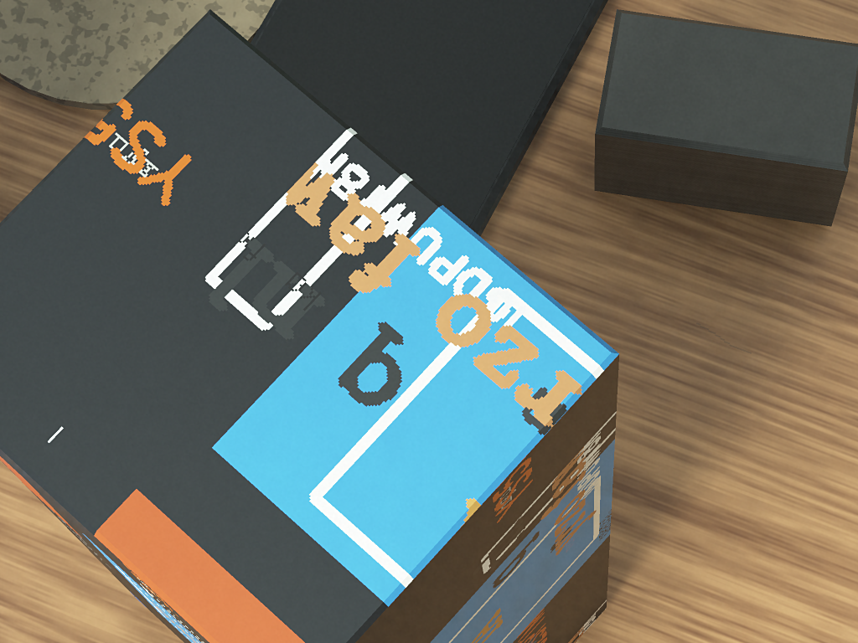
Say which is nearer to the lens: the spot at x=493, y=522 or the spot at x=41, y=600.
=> the spot at x=493, y=522
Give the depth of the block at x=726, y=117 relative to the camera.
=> 21.0 inches
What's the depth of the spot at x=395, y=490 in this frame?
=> 13.5 inches
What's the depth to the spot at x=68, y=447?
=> 13.6 inches
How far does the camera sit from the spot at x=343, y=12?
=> 22.8 inches
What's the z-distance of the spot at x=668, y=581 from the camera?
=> 21.5 inches
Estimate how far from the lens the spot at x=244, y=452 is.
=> 13.6 inches
